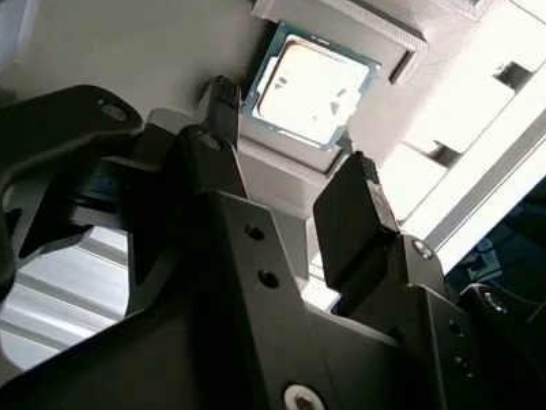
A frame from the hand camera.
How far does the camera sit from the spot at pixel (331, 154)?
a. 20.6 centimeters b. 14.7 centimeters
a.

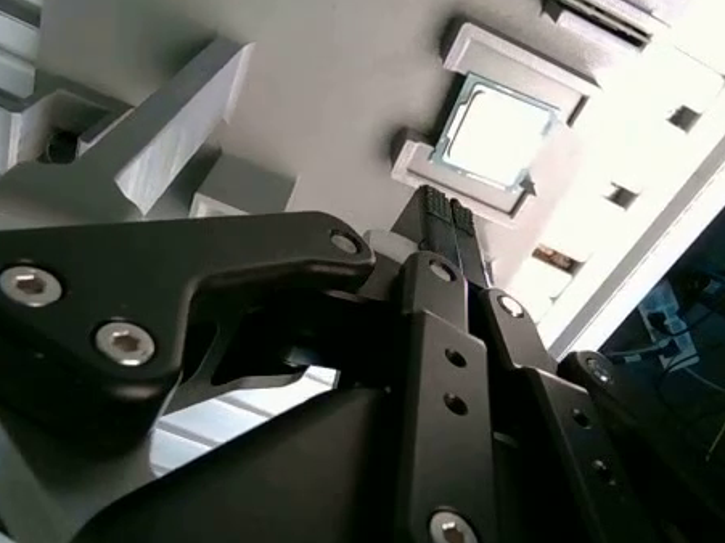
How far does the camera sit from the spot at pixel (667, 159)?
a. 15.8 centimeters b. 26.3 centimeters
b.

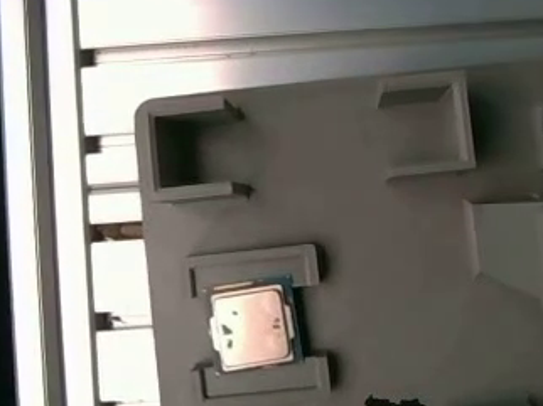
How far does the camera sit from the spot at pixel (424, 34)?
a. 57.1 centimeters b. 29.6 centimeters
b.

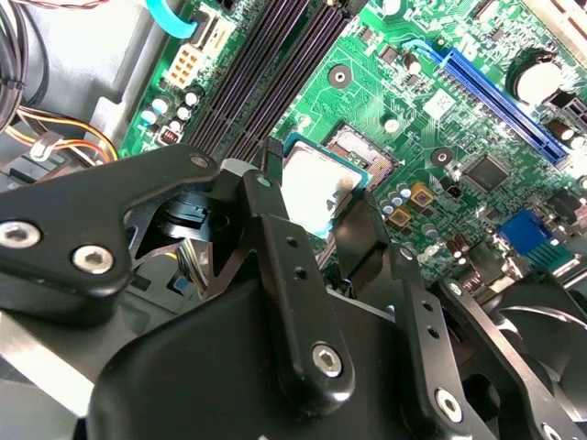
How far does the camera sit from the spot at pixel (307, 364)?
a. 6.1 centimeters b. 3.0 centimeters c. 1.5 centimeters d. 0.7 centimeters
a.

